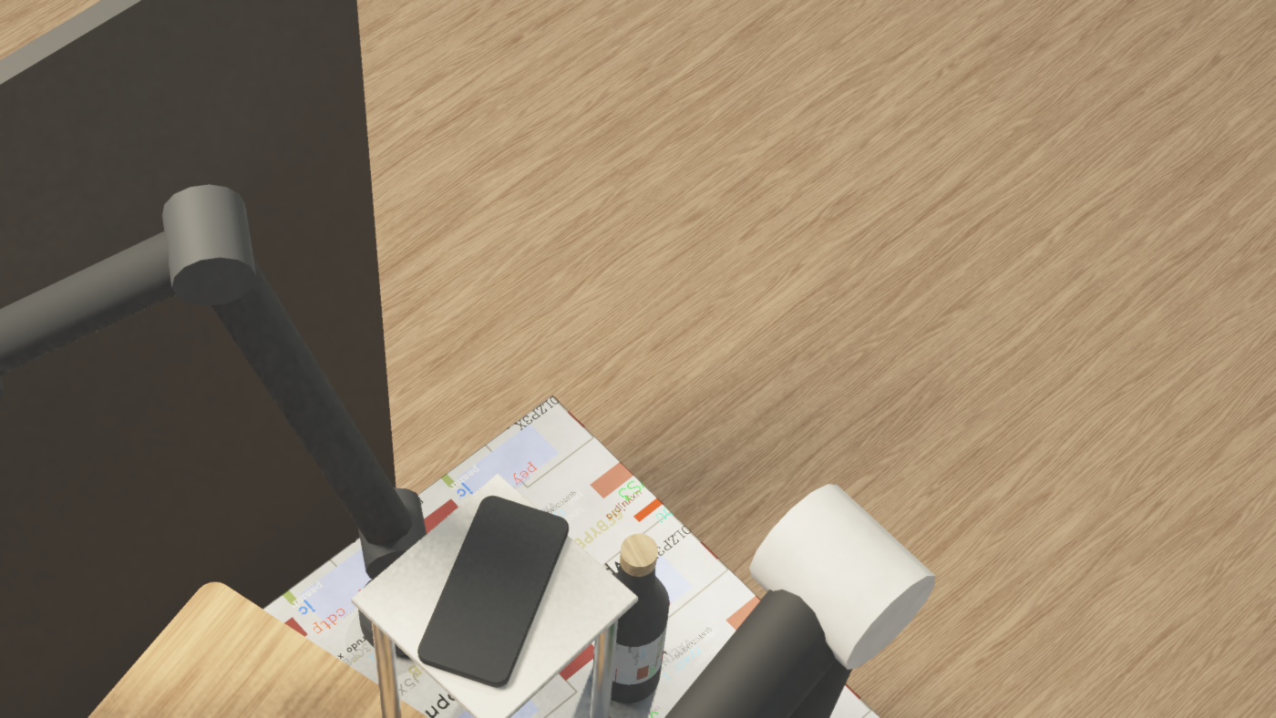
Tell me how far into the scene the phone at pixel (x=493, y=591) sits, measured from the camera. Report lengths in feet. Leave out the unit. 5.8
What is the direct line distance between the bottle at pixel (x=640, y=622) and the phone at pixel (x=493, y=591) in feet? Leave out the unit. 0.6
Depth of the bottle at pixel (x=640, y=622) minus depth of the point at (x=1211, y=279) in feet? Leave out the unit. -4.2
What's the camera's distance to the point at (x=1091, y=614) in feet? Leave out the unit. 9.6
